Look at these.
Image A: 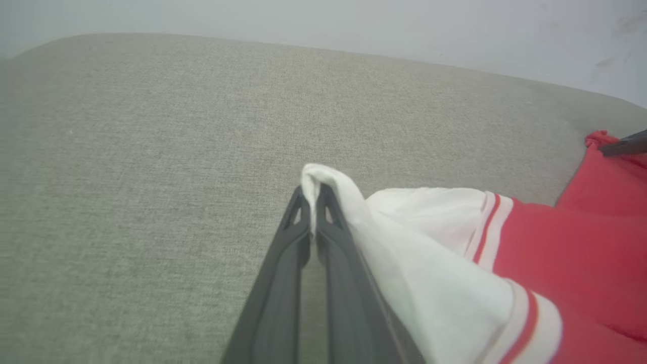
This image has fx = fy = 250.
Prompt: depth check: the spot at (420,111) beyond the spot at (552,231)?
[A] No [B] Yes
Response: B

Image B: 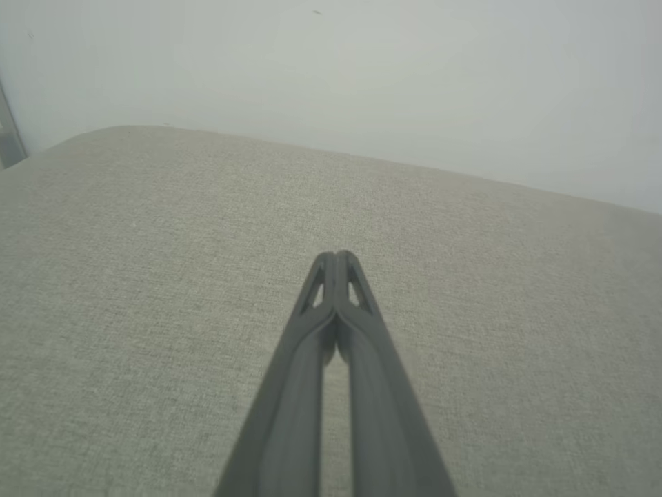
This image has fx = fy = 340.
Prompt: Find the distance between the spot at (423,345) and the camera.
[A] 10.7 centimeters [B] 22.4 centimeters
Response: B

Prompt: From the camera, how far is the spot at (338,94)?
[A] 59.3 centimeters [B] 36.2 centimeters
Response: A

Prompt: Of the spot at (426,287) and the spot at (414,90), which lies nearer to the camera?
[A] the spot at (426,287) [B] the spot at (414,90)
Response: A

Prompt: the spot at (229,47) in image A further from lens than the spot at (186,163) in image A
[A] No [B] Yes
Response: B

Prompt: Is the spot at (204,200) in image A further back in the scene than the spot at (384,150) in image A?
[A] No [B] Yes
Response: A

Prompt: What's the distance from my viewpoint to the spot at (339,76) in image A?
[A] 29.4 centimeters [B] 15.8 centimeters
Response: A

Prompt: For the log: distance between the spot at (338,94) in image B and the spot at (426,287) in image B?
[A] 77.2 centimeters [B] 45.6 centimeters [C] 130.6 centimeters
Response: B

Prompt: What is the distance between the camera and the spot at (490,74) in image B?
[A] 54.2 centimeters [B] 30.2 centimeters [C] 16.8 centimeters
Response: A

